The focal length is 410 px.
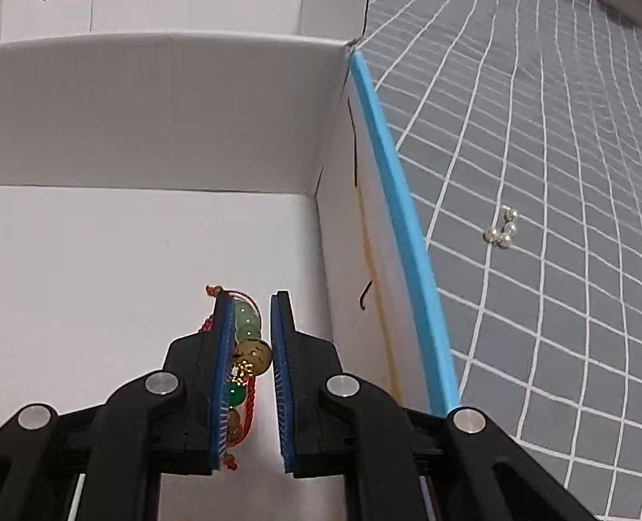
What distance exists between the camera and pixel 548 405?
0.760ft

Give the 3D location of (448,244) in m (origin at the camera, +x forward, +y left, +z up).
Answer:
(0.289, -0.093, 0.010)

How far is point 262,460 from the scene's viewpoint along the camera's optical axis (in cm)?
19.1

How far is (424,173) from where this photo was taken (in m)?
0.329

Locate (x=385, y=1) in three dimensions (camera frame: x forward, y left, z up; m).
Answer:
(0.568, -0.121, 0.414)

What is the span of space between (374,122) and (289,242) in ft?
0.385

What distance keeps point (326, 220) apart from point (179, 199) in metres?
0.100

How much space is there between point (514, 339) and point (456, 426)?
0.210 meters

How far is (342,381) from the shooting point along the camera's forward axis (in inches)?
3.29

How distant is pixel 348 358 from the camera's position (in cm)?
19.7

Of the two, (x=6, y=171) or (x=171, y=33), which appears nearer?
(x=171, y=33)

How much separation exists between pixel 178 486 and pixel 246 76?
0.705 ft

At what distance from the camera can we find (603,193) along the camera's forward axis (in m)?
0.384

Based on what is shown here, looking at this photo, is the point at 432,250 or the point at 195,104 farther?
the point at 432,250

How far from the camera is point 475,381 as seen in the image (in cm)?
23.5

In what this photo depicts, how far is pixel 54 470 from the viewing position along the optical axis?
56 millimetres

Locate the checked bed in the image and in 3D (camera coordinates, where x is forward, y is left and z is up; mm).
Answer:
[545, 92], at (498, -339, 227)

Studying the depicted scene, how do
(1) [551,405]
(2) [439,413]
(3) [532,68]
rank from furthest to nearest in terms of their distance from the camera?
(3) [532,68]
(1) [551,405]
(2) [439,413]
